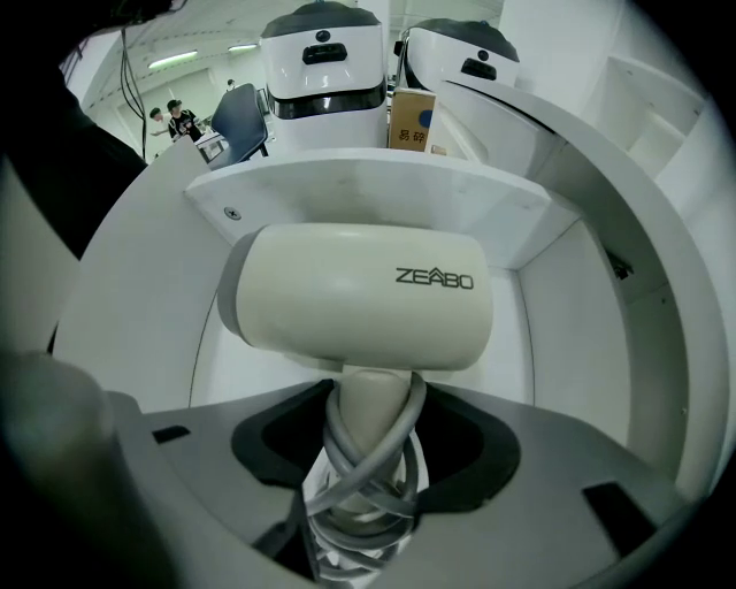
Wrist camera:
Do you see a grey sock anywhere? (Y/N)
N
Check: the dryer seen at (357, 301) nearer than 20 cm to camera? (Y/N)
Y
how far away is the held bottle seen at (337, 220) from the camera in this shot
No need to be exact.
I can't tell, because I don't see any held bottle.
